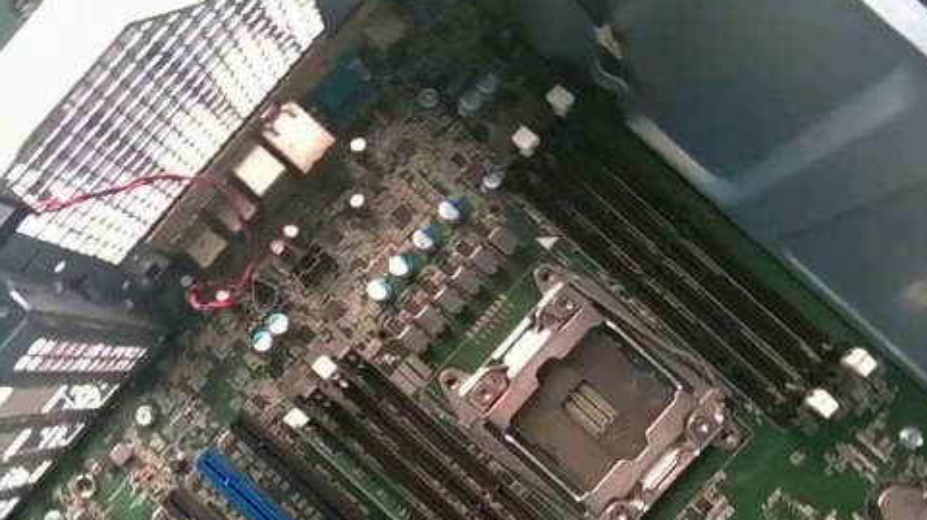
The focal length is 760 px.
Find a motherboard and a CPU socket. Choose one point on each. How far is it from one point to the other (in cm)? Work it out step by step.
Motherboard: pixel (511, 411), depth ≈ 29.2 cm
CPU socket: pixel (584, 401), depth ≈ 29.9 cm
Offset in the image plane ≈ 3.0 cm
Depth offset = 29.9 - 29.2 = 0.7 cm
Straight-line distance = sqrt(offset in the image plane^2 + depth offset^2) = sqrt(3.0^2 + 0.7^2) = 3.1 cm
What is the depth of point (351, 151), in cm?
30.5
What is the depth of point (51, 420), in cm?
27.1
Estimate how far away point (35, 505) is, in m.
0.314
